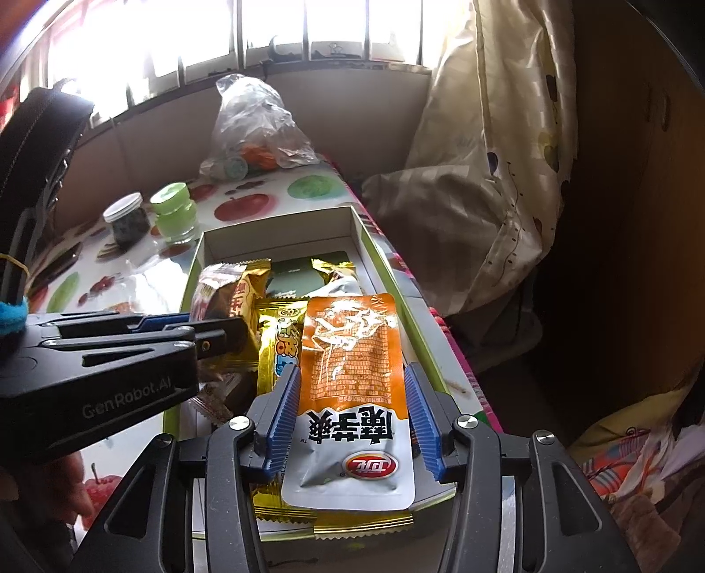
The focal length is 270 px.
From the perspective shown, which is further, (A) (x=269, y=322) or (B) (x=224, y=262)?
(B) (x=224, y=262)

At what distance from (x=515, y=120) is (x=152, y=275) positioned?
614 millimetres

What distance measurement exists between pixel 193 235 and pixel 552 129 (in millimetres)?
604

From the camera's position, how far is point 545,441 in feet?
0.20

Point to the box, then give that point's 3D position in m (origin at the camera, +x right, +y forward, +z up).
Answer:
(273, 229), at (-0.073, 0.243, 0.066)

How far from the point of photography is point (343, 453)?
0.321 ft

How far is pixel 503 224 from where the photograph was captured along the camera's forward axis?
453 millimetres

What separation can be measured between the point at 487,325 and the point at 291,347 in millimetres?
513

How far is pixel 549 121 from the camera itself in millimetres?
306

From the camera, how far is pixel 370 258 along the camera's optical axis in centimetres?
21.5

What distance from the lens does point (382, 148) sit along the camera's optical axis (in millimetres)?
578

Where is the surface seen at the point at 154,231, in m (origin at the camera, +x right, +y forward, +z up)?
(-0.295, 0.319, 0.103)

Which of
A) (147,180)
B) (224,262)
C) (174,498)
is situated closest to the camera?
(174,498)

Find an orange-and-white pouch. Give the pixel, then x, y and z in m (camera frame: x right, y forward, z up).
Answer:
(352, 370), at (0.001, 0.125, -0.033)

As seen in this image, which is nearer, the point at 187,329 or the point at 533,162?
the point at 187,329

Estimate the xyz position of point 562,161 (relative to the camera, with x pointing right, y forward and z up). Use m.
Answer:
(0.389, 0.337, 0.255)

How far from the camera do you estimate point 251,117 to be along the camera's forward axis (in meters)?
0.34

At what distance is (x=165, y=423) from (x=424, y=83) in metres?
0.75

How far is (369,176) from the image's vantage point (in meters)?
0.61
